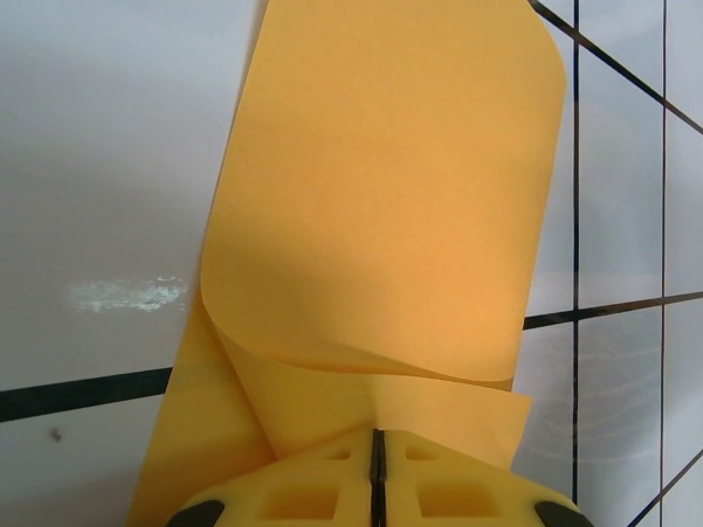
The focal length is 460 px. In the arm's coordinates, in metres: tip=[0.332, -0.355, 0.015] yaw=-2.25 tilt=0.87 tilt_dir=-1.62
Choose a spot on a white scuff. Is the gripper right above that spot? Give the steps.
White scuff: pixel (97, 297)
Where the gripper would land: (359, 444)
Offset right in the picture ≈ -0.049 m
Offset up in the picture ≈ 0.032 m
Picture right, in the arm's axes = (cos(yaw), sin(yaw)) = (cos(-2.25), sin(-2.25)) = (-0.628, -0.778)
Picture up, in the arm's axes = (-sin(yaw), cos(yaw)) = (0.778, -0.628)
Move = offset right × picture right + offset up × picture up = -0.049 × (-0.628, -0.778) + 0.032 × (0.778, -0.628) = (0.056, 0.018) m
Goal = tip + move = (0.332, -0.355) + (0.056, 0.018) = (0.388, -0.337) m
Length of the move = √(0.056² + 0.018²) = 0.059 m
Lined up (within 0.02 m)? 0.059 ≥ 0.02, so no
